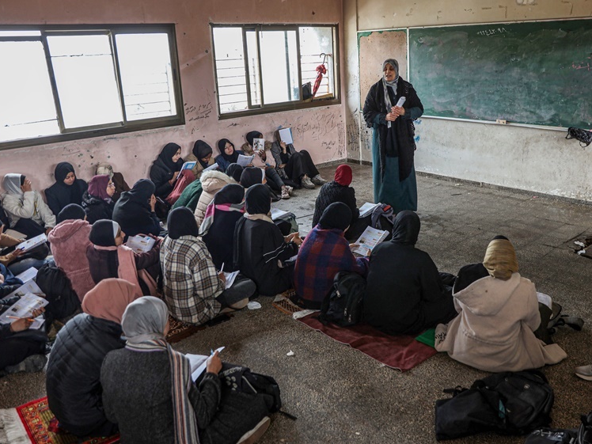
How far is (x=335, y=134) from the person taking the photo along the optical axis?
936 centimetres

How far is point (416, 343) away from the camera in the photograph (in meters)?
3.57

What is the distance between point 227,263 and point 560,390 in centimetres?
275

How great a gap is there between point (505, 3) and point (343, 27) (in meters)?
3.07

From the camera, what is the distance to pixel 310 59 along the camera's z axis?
8815 mm

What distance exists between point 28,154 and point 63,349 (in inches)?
177

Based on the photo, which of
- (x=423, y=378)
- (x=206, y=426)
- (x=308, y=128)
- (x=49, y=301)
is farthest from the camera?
(x=308, y=128)

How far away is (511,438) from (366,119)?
13.4 feet

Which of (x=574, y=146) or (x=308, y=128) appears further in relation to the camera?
(x=308, y=128)

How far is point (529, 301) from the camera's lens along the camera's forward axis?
10.0 ft

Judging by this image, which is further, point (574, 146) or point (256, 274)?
point (574, 146)

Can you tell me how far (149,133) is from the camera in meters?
7.29

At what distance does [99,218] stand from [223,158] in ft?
7.48

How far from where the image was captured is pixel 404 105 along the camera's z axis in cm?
582

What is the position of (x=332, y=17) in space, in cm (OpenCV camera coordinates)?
(62, -341, 879)

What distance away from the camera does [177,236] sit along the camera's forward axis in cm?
383

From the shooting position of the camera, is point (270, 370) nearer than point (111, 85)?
Yes

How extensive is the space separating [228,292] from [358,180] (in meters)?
4.52

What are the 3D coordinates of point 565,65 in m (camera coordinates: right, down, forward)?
(3.24, -1.88, 6.16)

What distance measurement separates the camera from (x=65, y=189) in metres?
6.38

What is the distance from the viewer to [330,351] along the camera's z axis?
360 cm

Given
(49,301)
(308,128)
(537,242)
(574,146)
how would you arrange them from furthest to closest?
1. (308,128)
2. (574,146)
3. (537,242)
4. (49,301)

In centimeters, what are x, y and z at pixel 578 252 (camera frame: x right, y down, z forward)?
(275, 30, 499)
